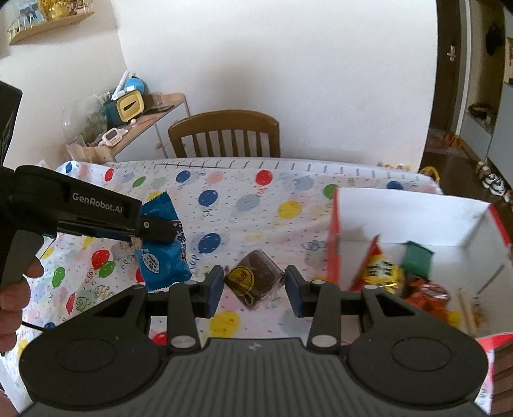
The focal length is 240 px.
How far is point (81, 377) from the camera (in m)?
0.03
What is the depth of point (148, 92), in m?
1.15
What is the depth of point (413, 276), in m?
0.27
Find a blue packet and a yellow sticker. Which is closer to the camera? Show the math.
Blue packet: pixel (163, 262), depth ≈ 18.9 cm
Yellow sticker: pixel (241, 275), depth ≈ 13.5 cm
Depths: 13.5 < 18.9
Closer: yellow sticker
